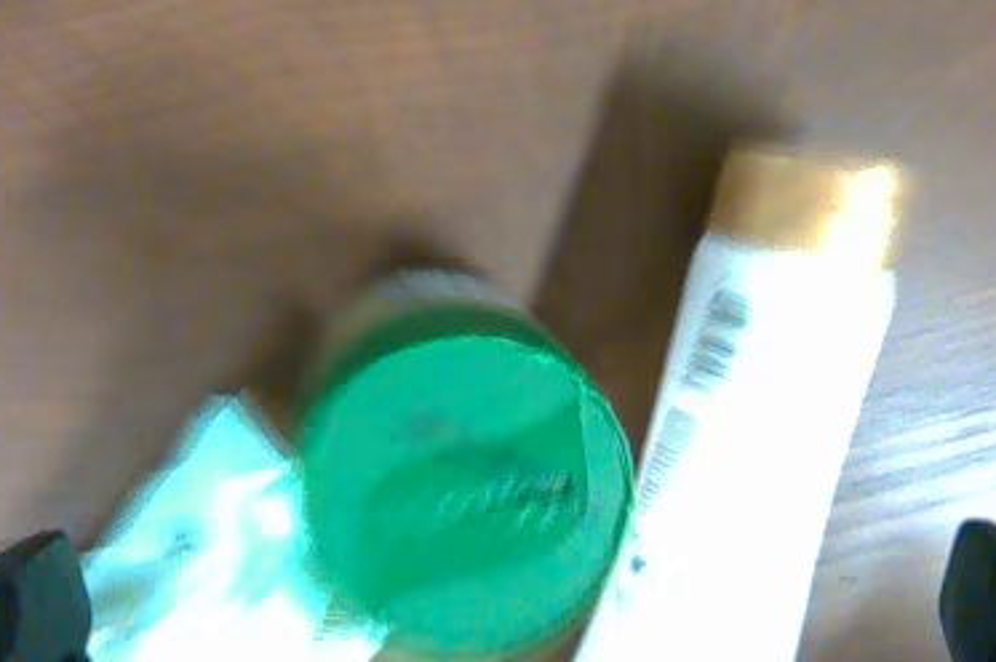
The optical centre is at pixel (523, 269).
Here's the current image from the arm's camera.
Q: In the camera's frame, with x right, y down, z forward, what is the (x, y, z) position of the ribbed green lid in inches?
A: (-0.4, 1.3, 6.4)
